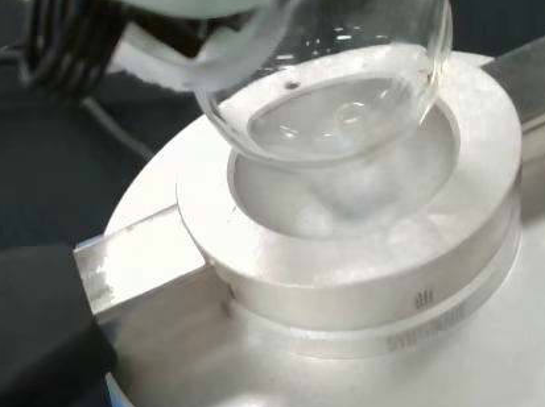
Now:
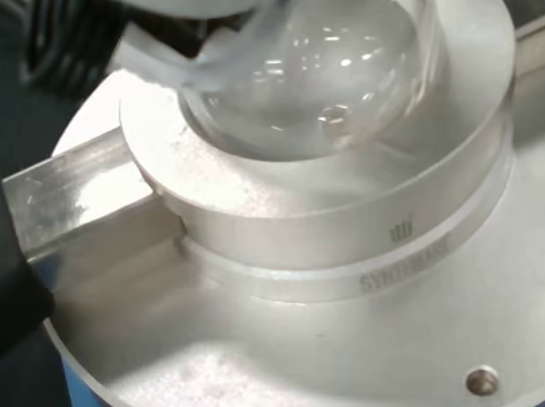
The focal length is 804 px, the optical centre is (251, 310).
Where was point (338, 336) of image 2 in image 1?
[367, 389]
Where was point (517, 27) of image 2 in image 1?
[524, 122]
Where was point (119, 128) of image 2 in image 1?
[176, 205]
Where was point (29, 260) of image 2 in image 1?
[99, 321]
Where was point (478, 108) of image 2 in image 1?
[489, 193]
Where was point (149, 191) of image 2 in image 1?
[203, 262]
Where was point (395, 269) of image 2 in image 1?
[417, 331]
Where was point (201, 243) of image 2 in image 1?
[246, 306]
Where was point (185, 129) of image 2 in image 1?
[234, 209]
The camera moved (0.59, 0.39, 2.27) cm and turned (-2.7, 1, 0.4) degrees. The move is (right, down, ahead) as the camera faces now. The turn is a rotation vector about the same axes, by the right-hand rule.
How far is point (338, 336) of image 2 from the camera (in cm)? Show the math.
In image 1: (367, 389)
Lens distortion: small
Corrected for the turn = (367, 389) rotated by (2.7, -1, -0.4) degrees = (353, 350)
Disparity in x = 353 - 338 = 15 px
Pixels from centre = 353 - 251 = 102 px
Depth = (focal length × move right - pixels from centre × move ahead) / disparity = (804 × 0.59 - 102 × 2.27) / 15 = (474.36 - 231.54) / 15 = 242.82 / 15 = 16.2 cm
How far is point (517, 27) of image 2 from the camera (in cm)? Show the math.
In image 1: (524, 122)
Lens distortion: small
Corrected for the turn = (524, 122) rotated by (2.7, -1, -0.4) degrees = (510, 81)
Disparity in y = 81 - 27 = 54 px
Pixels from centre = 81 - 310 = -229 px
Depth = (focal length × move down - pixels from centre × move ahead) / disparity = (804 × 0.39 - (-229) × 2.27) / 54 = (313.56 - (-519.83)) / 54 = 833.39 / 54 = 15.4 cm
